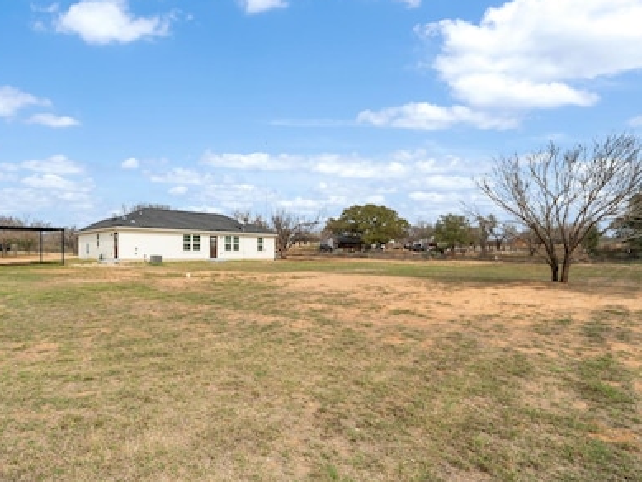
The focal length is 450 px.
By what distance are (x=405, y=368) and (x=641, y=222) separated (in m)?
18.6

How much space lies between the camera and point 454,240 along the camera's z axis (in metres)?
48.5

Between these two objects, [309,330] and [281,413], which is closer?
[281,413]

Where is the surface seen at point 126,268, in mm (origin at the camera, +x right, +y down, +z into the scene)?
(-10468, 1499, 22751)

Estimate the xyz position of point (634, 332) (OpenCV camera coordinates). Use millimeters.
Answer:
(5262, 1605, 8871)

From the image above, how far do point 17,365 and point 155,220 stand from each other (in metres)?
29.2

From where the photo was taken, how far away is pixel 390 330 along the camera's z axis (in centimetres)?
803

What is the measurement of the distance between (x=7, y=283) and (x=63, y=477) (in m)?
14.1

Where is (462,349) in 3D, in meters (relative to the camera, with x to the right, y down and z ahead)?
(1.96, 1.57, 6.94)

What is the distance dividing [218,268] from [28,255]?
2762 cm

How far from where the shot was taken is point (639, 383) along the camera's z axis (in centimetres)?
574

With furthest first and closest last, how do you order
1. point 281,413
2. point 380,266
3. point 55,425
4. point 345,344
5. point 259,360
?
point 380,266 → point 345,344 → point 259,360 → point 281,413 → point 55,425

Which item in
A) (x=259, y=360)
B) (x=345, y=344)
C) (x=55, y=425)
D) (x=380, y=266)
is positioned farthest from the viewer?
(x=380, y=266)

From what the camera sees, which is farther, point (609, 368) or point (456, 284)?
point (456, 284)

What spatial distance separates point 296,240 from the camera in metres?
52.1

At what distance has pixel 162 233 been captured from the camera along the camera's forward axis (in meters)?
31.6

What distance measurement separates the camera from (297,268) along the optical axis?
2733 cm

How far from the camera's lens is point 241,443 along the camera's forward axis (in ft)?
11.3

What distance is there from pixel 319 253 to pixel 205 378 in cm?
5039

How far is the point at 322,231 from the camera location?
2438 inches

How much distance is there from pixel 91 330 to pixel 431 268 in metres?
24.8

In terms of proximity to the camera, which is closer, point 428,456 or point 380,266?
point 428,456

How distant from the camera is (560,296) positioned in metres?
14.1
